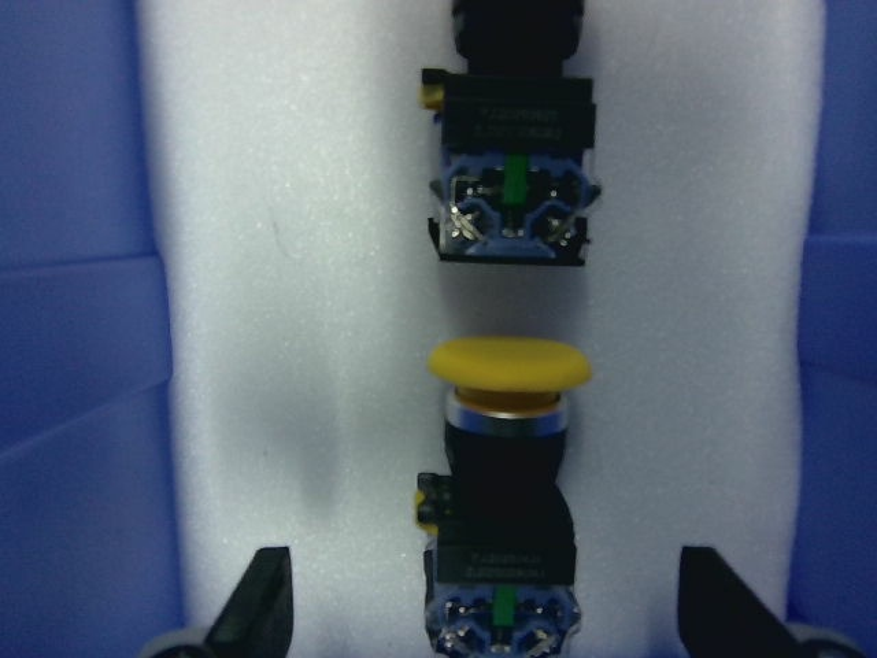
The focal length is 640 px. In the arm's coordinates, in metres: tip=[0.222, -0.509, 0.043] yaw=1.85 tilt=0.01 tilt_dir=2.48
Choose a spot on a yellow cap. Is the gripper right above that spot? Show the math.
Yellow cap: pixel (503, 363)
Spot straight below the gripper: (491, 559)
Error right in the image ≈ 0.003 m
Error up in the image ≈ 0.050 m
Image right, in the arm's axes = (cos(yaw), sin(yaw)) = (cos(1.85), sin(1.85)) = (-0.276, 0.961)
Image up, in the arm's axes = (-sin(yaw), cos(yaw)) = (-0.961, -0.276)
Move = error right · image right + error up · image up = 0.003 · (-0.276, 0.961) + 0.050 · (-0.961, -0.276) = (-0.049, -0.011) m
Target = tip + move = (0.222, -0.509) + (-0.049, -0.011) = (0.173, -0.520) m
Distance to move = √((-0.049)² + (-0.011)²) = 0.050 m
Lined up (within 0.02 m)? 0.050 ≥ 0.02, so no
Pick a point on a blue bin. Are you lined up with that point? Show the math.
Blue bin: pixel (89, 562)
Spot straight below the gripper: (491, 559)
Error right in the image ≈ -0.088 m
Error up in the image ≈ 0.012 m
Image right, in the arm's axes = (cos(yaw), sin(yaw)) = (cos(1.85), sin(1.85)) = (-0.276, 0.961)
Image up, in the arm's axes = (-sin(yaw), cos(yaw)) = (-0.961, -0.276)
Move = error right · image right + error up · image up = -0.088 · (-0.276, 0.961) + 0.012 · (-0.961, -0.276) = (0.013, -0.088) m
Target = tip + move = (0.222, -0.509) + (0.013, -0.088) = (0.235, -0.597) m
Distance to move = √(0.013² + (-0.088)²) = 0.089 m
Lined up (within 0.02 m)? 0.089 ≥ 0.02, so no
